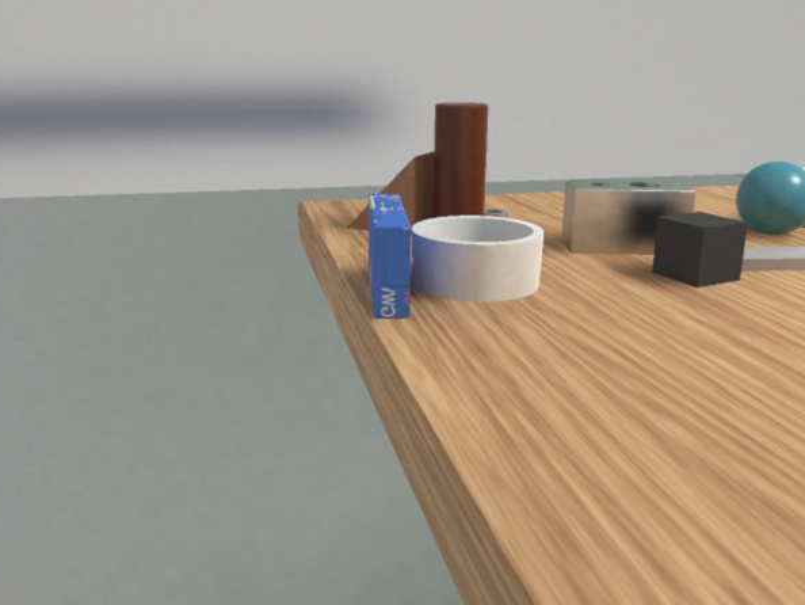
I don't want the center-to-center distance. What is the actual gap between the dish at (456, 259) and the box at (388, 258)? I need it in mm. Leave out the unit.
5
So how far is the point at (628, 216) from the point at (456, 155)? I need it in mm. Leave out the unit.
98
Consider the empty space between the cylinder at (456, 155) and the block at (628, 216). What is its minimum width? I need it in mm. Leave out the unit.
45
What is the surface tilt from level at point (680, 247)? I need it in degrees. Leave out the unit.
90
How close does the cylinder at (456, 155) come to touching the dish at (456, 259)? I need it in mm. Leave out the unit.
58
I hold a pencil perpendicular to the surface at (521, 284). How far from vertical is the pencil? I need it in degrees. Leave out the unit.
88
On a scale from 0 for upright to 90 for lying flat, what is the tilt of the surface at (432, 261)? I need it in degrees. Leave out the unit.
2
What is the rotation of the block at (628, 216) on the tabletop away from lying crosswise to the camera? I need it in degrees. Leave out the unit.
3
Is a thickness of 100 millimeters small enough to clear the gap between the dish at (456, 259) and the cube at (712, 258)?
no
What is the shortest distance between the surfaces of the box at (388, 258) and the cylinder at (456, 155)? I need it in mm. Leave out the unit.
76
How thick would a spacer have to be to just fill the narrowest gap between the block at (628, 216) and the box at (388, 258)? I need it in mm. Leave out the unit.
98
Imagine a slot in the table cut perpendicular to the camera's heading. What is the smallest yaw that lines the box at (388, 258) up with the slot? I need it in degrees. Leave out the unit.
86
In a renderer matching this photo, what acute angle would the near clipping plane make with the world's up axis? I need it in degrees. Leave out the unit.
18
